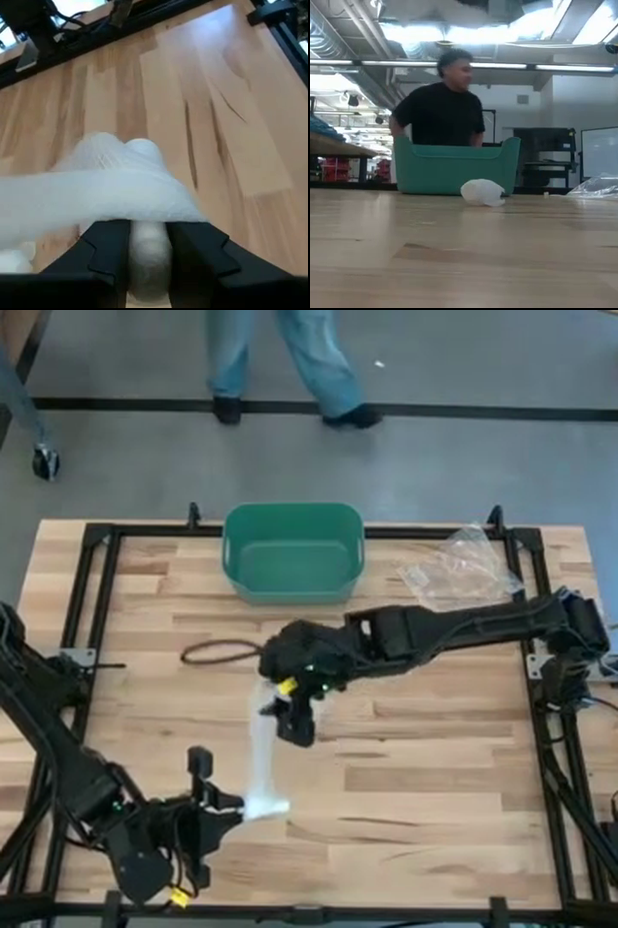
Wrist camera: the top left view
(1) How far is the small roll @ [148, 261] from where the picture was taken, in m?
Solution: ~0.081m
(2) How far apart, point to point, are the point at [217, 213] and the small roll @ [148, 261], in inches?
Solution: ~9.5in
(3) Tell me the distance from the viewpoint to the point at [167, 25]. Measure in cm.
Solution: ~56.6cm
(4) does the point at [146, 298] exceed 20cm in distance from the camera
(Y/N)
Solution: N
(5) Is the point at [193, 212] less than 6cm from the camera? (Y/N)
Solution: N
